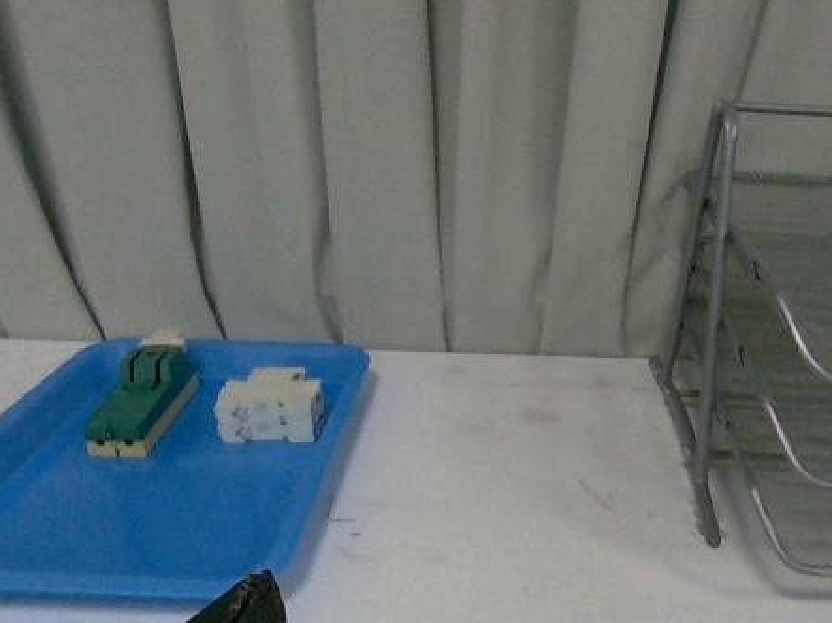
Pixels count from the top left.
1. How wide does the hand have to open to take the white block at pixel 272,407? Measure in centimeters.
Around 8.4 centimeters across.
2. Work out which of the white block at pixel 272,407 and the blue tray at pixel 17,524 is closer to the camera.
The blue tray is closest.
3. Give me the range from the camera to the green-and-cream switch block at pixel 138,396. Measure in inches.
It's about 24.2 inches away.
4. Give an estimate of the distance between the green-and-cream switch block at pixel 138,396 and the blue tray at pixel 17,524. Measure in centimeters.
It comes to 14.3 centimeters.
